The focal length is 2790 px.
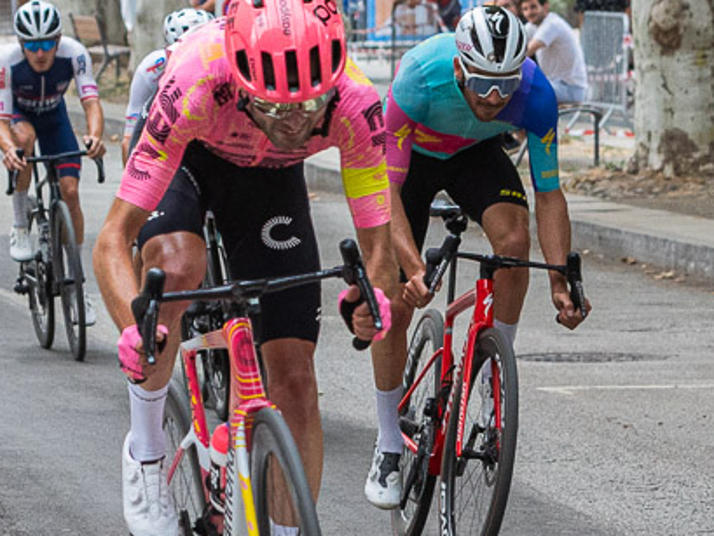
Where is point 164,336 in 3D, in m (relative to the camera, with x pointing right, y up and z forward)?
(-0.46, -0.16, 6.61)

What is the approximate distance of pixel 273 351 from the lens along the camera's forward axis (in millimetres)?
7127

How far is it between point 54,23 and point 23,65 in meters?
0.30

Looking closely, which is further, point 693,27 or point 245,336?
point 693,27

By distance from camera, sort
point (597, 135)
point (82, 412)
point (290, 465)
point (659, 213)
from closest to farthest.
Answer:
point (290, 465) < point (82, 412) < point (659, 213) < point (597, 135)

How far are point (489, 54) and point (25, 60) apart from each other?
6.23 metres

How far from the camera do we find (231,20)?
21.7ft

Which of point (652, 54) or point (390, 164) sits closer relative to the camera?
point (390, 164)

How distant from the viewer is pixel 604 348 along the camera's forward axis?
1446cm

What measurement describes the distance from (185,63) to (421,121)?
241 cm

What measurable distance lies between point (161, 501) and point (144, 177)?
2.68 feet

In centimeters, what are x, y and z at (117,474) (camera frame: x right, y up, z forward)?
(-91, -78, 1058)

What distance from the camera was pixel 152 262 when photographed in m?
7.32

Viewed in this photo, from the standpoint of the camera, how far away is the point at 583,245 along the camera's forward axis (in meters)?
19.6

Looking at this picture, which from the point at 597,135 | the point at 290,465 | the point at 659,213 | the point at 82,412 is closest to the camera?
the point at 290,465

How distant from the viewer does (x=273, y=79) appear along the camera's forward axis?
6.47 meters

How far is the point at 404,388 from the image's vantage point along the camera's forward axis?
9.35 m

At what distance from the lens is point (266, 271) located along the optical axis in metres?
7.31

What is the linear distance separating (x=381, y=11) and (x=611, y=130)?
20342mm

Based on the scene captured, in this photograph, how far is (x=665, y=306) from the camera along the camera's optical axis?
646 inches

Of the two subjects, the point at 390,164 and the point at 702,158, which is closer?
the point at 390,164

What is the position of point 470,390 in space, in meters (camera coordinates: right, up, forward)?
(0.36, -0.39, 8.82)

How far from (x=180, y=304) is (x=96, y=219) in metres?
13.9
